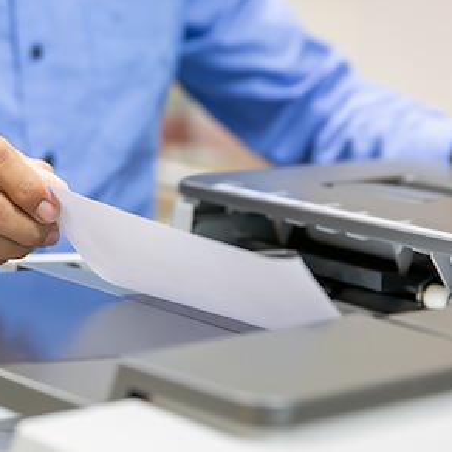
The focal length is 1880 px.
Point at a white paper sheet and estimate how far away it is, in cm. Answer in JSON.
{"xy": [191, 268], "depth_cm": 142.2}
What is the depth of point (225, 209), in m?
1.85
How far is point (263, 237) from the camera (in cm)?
183.7
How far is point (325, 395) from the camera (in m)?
1.20
